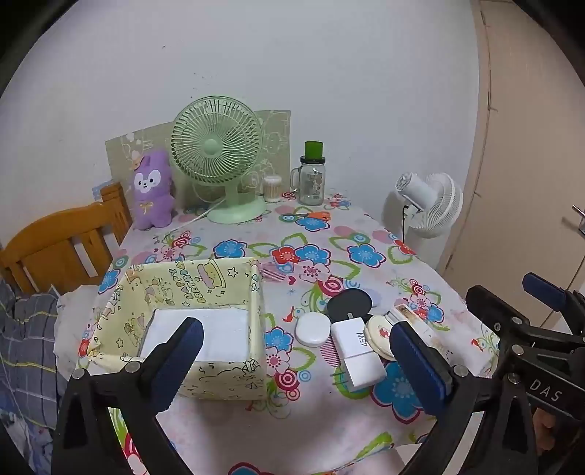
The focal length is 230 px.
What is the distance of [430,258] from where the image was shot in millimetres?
1278

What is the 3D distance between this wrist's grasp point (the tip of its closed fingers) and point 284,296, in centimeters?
23.4

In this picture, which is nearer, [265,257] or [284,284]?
[284,284]

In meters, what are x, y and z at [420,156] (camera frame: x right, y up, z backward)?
(0.573, 0.451, -0.841)

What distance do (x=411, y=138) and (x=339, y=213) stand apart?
0.557 m

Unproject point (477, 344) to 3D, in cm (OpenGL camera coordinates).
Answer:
(29.9, -14.6, -25.6)

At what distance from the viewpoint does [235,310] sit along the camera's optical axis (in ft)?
1.050

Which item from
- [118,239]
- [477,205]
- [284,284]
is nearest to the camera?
[284,284]

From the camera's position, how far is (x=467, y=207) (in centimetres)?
100.3

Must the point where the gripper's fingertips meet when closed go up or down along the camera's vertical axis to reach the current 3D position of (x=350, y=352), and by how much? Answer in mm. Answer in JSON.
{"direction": "down", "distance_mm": 84}

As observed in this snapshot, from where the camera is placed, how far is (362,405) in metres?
0.214

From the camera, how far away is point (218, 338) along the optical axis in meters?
0.282

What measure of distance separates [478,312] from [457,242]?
4.481ft

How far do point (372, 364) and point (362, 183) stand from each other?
75.0cm

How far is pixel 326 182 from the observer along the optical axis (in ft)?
2.580

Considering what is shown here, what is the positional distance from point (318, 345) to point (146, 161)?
0.642 metres

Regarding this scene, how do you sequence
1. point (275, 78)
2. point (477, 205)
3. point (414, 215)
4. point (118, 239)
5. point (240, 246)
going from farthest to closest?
1. point (477, 205)
2. point (414, 215)
3. point (118, 239)
4. point (275, 78)
5. point (240, 246)

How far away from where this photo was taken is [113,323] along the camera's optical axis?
198mm

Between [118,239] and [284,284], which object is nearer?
[284,284]

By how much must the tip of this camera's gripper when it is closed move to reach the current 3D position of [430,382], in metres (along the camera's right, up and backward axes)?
(0.052, -0.013, 0.067)

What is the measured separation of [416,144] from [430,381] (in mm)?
1027

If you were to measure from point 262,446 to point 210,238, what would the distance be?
445 millimetres

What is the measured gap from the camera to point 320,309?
34.2 cm

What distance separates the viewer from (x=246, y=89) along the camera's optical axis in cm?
51.8

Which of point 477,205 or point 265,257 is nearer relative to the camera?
point 265,257

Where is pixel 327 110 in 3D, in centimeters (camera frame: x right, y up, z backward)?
(10.6, 48.1, -62.7)

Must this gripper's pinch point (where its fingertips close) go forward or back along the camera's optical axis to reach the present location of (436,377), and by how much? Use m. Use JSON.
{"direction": "back", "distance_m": 0.069}
